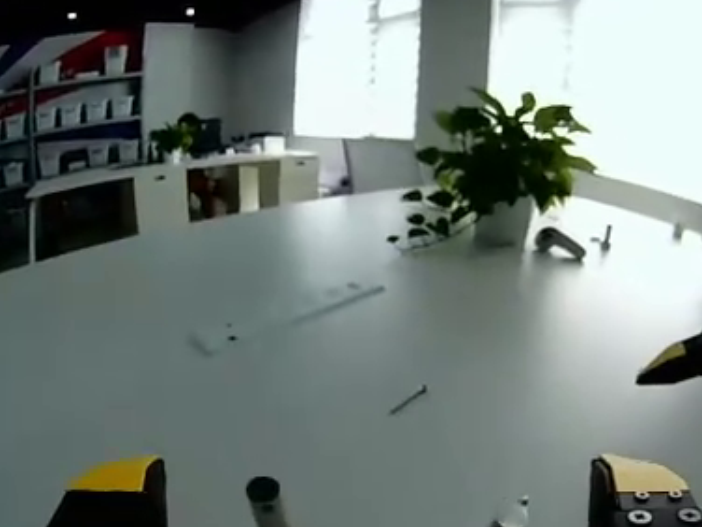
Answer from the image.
[request] Camera distance of the point at (307, 185)? [centimetres] Just the number.
[reply] 322.2
[request] Which is at less depth: the point at (400, 341) or the point at (551, 309)?
[reply] point at (400, 341)
[request] How far into the scene is the point at (432, 101), counting from the camera? [centimetres] Just the number.
[reply] 272.8
[request] Do you think the point at (155, 182) or the point at (469, 350) is closer to the camera?
[reply] point at (469, 350)
[request] Along the viewing direction, how far away is the point at (417, 365)? [centimetres] Just the number.
[reply] 41.0
